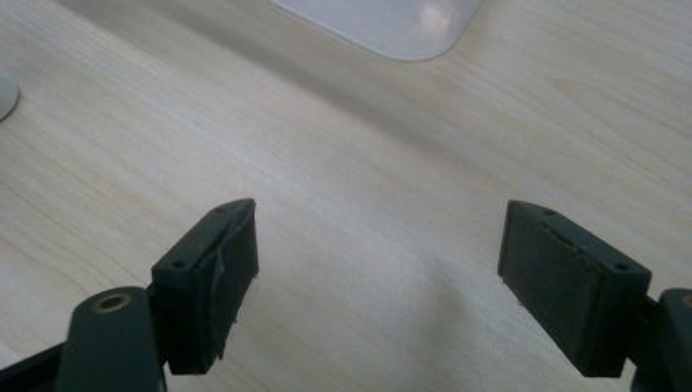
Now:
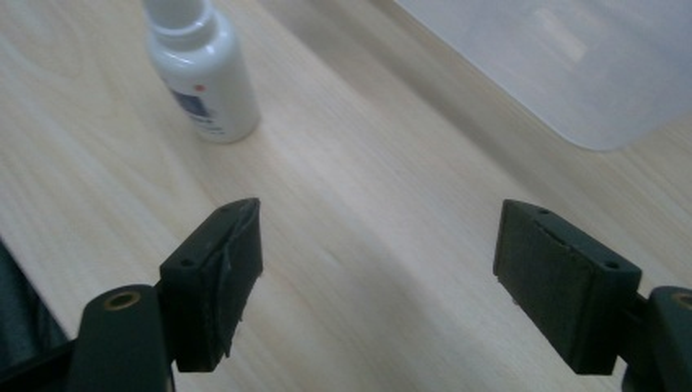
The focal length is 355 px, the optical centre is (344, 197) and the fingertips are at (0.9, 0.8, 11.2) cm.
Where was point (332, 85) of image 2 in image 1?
[114, 50]
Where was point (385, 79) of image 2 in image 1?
[177, 32]
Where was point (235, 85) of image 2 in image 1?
out of view
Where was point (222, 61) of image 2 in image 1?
out of view
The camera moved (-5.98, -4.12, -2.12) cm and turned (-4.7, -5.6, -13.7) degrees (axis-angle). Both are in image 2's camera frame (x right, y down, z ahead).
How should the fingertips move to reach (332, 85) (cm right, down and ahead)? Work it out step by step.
Match in image 1: (114, 50)
Lens distortion: small
With the camera's turn undone = (114, 50) rotated by (4.7, 5.6, 13.7) degrees = (195, -23)
Shift in x = 195 - 332 = -137 px
Pixels from centre = 195 - 344 = -149 px
Depth = (focal length * move right - pixels from centre * move ahead) / shift = (355 * (-5.98) - (-149) * (-2.12)) / (-137) = (-2122.9 - 315.88) / (-137) = -2438.78 / (-137) = 17.8 cm
Right of the camera = (x - centre x) * depth / focal length = (332 - 344) * 17.8 / 355 = -0.6 cm
Down from the camera = (y - centre y) * depth / focal length = (85 - 197) * 17.8 / 355 = -5.6 cm
Offset = (right, down, depth) - fingertips = (-0.6, -5.6, 17.8) - (0.9, 0.8, 11.2) = (-1.5, -6.4, 6.6) cm
Between the fingers? no
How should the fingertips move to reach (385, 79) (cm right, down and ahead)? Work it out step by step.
Match in image 1: (177, 32)
Lens distortion: small
With the camera's turn undone = (177, 32) rotated by (4.7, 5.6, 13.7) degrees = (258, -30)
Shift in x = 258 - 385 = -127 px
Pixels from centre = 258 - 344 = -86 px
Depth = (focal length * move right - pixels from centre * move ahead) / shift = (355 * (-5.98) - (-86) * (-2.12)) / (-127) = (-2122.9 - 182.32) / (-127) = -2305.22 / (-127) = 18.2 cm
Right of the camera = (x - centre x) * depth / focal length = (385 - 344) * 18.2 / 355 = 2.1 cm
Down from the camera = (y - centre y) * depth / focal length = (79 - 197) * 18.2 / 355 = -6.0 cm
Offset = (right, down, depth) - fingertips = (2.1, -6.0, 18.2) - (0.9, 0.8, 11.2) = (1.2, -6.8, 7.0) cm
Between the fingers? no
